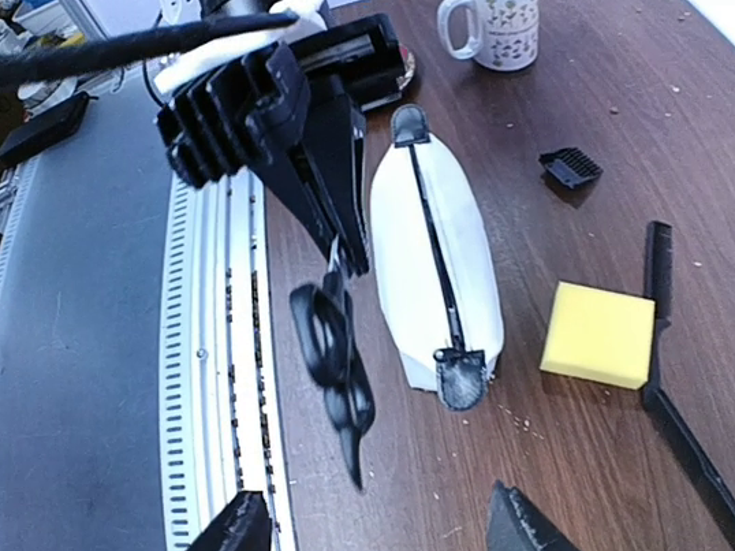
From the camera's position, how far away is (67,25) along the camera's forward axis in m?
0.757

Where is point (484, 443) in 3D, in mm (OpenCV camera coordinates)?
(93, 134, 346)

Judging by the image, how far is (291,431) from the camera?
0.385m

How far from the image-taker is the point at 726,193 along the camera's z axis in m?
0.388

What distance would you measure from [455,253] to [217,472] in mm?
280

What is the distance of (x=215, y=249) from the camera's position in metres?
0.492

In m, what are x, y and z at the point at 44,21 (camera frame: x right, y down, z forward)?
(-0.710, -0.551, 0.736)

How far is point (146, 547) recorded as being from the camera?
0.353 m

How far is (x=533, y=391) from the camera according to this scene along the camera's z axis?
1.168 feet

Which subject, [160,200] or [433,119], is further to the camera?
[160,200]

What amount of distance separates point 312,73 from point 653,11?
0.670 meters

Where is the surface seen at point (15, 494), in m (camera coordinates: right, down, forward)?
(-0.420, 0.264, 0.402)

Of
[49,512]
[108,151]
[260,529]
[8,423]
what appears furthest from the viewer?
[108,151]

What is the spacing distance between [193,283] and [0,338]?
0.348 m

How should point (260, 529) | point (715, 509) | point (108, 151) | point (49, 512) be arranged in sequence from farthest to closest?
point (108, 151)
point (49, 512)
point (715, 509)
point (260, 529)

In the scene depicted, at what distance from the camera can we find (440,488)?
33.8cm

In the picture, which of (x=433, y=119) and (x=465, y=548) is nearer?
(x=465, y=548)

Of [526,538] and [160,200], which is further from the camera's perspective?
[160,200]

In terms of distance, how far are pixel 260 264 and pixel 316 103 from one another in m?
0.319

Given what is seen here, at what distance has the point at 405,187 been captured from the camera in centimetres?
35.3

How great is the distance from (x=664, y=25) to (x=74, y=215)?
0.919 metres

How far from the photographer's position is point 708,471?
0.932ft

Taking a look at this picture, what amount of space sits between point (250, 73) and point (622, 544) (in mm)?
387
